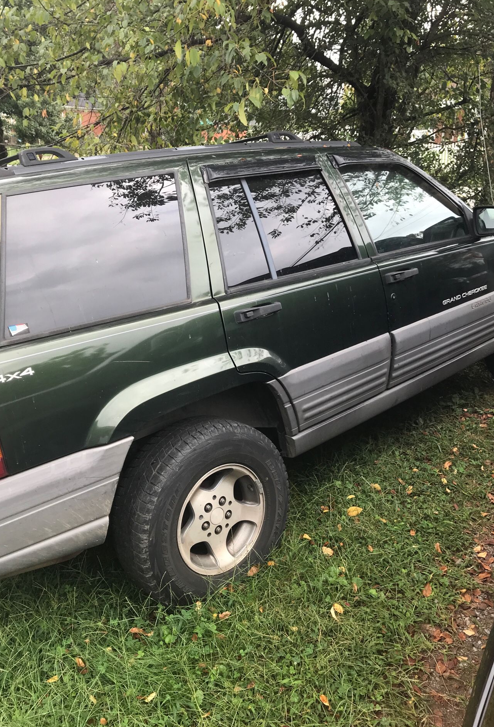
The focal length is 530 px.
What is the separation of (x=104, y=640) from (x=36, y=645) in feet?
0.90

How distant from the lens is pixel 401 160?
347cm

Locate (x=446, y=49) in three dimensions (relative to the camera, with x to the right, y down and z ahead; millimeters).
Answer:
(2108, -3329, 5654)

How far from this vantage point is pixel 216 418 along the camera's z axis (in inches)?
94.7

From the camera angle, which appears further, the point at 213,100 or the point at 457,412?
the point at 213,100

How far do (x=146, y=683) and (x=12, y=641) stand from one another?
0.64m

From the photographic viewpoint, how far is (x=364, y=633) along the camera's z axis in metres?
2.20

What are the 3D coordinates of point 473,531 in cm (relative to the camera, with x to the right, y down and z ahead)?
(119, 88, 280)

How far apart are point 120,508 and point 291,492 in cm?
130

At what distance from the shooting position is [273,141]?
3.04 meters

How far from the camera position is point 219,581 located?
7.77ft

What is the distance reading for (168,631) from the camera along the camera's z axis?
2.22 meters

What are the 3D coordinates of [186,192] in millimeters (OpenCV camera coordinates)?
(-267, -759, 2370)

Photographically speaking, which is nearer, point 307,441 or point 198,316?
point 198,316

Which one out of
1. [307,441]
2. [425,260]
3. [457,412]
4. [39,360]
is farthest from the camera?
[457,412]

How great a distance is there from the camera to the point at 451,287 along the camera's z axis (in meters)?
3.39

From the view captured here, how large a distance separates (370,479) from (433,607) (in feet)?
3.26

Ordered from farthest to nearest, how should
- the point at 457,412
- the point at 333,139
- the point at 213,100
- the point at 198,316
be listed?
1. the point at 333,139
2. the point at 213,100
3. the point at 457,412
4. the point at 198,316

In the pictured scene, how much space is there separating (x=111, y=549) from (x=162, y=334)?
4.39ft

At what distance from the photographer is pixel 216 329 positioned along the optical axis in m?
2.26

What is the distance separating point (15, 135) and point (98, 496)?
55.6ft

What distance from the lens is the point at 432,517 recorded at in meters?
2.90

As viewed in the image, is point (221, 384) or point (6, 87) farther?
point (6, 87)
